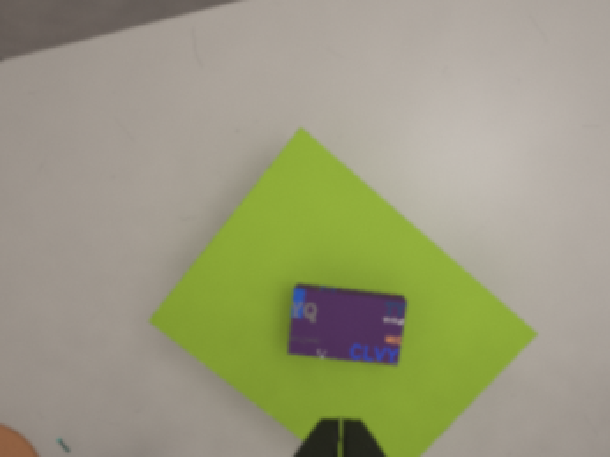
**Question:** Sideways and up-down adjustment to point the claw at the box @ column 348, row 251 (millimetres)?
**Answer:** Right by 4 millimeters, then up by 57 millimeters

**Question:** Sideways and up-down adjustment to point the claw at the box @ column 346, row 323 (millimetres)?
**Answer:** Right by 3 millimeters, then up by 6 millimeters

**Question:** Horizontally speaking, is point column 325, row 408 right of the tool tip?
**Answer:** No

